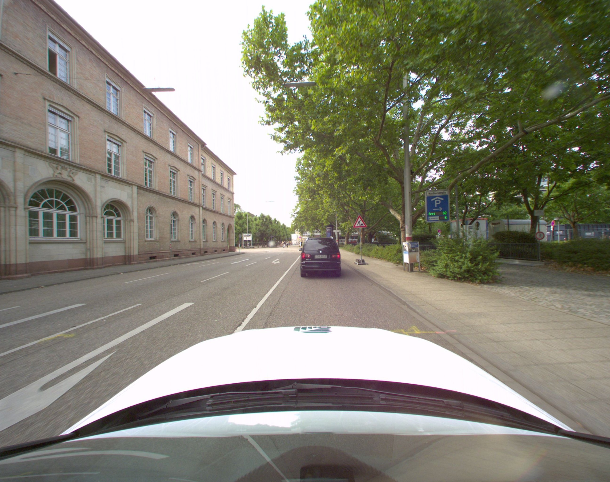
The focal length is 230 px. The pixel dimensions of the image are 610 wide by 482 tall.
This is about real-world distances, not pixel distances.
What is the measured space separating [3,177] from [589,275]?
2360 centimetres

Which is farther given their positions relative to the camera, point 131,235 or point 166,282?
point 131,235

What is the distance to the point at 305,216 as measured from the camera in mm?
46215

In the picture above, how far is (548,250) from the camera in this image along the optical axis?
1292 cm

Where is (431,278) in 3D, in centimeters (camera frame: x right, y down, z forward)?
(421, 133, 789)

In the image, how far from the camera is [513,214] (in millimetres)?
39621

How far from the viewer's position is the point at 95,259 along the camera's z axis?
541 inches

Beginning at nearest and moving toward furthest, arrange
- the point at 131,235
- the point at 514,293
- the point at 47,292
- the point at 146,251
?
the point at 514,293
the point at 47,292
the point at 131,235
the point at 146,251

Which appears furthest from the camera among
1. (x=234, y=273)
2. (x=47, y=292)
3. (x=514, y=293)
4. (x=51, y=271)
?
(x=51, y=271)

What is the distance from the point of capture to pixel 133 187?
16.8 meters

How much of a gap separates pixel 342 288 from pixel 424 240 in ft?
69.7

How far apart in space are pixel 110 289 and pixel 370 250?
55.8 ft

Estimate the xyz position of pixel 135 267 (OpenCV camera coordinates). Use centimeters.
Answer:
(-1136, 179, 1493)

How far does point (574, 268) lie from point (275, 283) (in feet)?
39.6

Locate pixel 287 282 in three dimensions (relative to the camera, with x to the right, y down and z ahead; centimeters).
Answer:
(-81, 156, 854)

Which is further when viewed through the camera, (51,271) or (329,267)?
(51,271)

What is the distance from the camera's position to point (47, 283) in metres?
9.13

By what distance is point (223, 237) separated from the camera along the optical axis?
35.3 m

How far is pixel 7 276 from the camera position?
987cm

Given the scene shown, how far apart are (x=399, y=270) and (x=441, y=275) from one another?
2.18 meters

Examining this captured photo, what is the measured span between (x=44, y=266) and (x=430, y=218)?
19482 millimetres

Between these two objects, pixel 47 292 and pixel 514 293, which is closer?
pixel 514 293

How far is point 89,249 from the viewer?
44.8 ft
